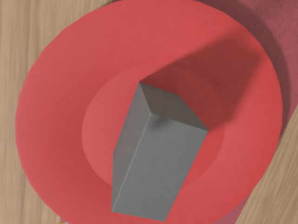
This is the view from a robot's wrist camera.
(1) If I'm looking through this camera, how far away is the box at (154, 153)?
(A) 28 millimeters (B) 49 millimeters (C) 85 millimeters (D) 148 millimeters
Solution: (D) 148 millimeters
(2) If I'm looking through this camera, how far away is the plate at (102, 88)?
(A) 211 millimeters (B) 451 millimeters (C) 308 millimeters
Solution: (A) 211 millimeters
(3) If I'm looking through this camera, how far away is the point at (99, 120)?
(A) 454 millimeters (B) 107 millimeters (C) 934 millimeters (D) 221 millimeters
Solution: (D) 221 millimeters
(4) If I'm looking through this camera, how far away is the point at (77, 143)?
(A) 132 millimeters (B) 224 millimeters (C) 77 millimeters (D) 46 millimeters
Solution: (B) 224 millimeters
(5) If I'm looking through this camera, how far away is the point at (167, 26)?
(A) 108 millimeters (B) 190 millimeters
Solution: (B) 190 millimeters
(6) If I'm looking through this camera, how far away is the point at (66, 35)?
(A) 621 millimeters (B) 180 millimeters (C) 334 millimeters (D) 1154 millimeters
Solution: (B) 180 millimeters
